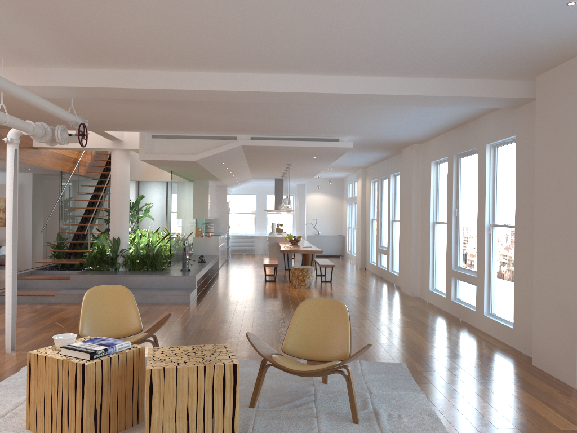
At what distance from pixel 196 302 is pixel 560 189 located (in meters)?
5.53

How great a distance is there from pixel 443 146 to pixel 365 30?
14.6ft

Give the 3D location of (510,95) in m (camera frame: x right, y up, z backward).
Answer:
(2.21, 1.21, -4.99)

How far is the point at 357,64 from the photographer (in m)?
4.53

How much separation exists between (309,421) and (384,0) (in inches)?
111

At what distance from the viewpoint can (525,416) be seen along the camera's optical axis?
11.8 feet

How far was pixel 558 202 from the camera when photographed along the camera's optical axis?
4471mm

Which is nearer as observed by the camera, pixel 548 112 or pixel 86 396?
pixel 86 396

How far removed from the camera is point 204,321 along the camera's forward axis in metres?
6.60

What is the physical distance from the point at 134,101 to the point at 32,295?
3913 mm

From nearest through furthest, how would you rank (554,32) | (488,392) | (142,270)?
(554,32) < (488,392) < (142,270)

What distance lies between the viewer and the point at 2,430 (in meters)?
3.19

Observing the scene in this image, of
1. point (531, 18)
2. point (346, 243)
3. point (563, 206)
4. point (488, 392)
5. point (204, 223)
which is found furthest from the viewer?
point (346, 243)

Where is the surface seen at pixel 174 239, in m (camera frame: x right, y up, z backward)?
(-2.33, -0.47, -10.22)

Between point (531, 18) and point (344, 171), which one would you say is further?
point (344, 171)

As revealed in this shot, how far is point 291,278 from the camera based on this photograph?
9770 millimetres

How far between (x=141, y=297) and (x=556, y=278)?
19.1 feet

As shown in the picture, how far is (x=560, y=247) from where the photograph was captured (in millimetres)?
4430

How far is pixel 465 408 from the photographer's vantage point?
3.73m

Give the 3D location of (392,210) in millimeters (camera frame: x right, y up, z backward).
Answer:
(2277, 142, -10945)

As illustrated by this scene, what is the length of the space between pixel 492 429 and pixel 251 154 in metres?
6.66

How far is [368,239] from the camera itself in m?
13.2

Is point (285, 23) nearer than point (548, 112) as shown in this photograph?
Yes
